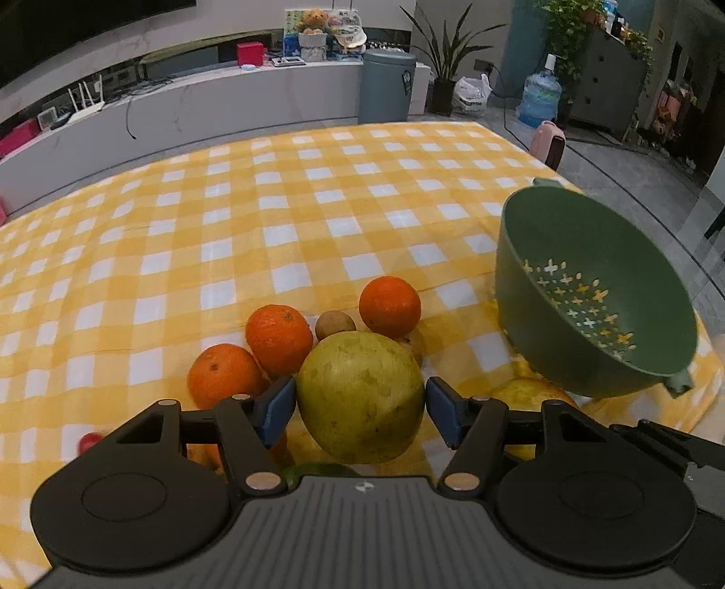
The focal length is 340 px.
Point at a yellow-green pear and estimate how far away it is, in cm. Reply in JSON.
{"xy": [360, 399], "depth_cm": 12.2}
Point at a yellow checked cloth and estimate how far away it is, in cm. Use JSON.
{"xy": [226, 236], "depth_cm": 30.8}
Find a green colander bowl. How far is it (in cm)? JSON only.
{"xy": [589, 295], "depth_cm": 29.7}
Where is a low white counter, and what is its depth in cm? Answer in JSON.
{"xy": [181, 108], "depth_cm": 118.6}
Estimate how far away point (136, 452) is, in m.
0.062
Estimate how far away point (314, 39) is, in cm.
129.4
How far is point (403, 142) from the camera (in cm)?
47.6
